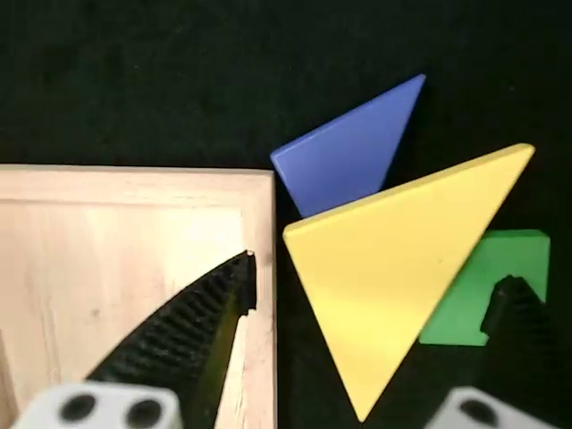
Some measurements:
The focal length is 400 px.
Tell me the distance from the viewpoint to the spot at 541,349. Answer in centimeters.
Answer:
About 9.1cm
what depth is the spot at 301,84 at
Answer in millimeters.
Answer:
About 120mm
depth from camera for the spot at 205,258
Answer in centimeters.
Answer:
About 14.2cm
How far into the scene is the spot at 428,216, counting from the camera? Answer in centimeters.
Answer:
About 11.8cm
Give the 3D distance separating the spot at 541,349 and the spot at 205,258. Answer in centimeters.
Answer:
About 10.0cm
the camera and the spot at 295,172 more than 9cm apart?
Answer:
Yes
